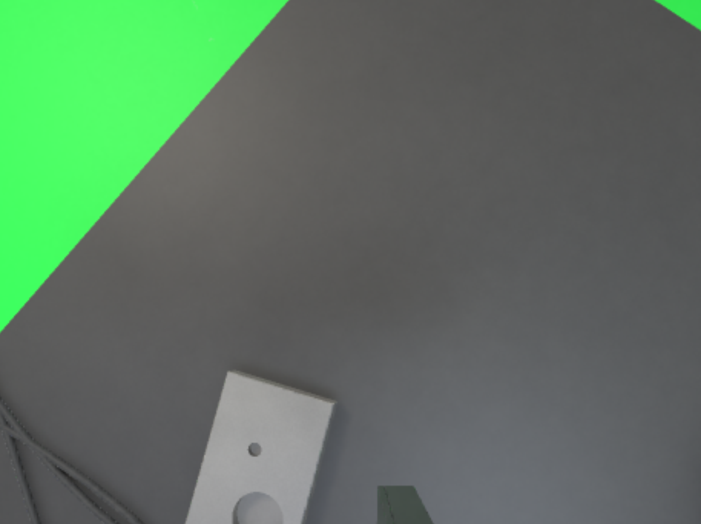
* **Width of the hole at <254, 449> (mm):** 5 millimeters
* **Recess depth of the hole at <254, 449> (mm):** 4 millimeters
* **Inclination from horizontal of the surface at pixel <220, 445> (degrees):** 0 degrees
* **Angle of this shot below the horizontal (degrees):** 80 degrees
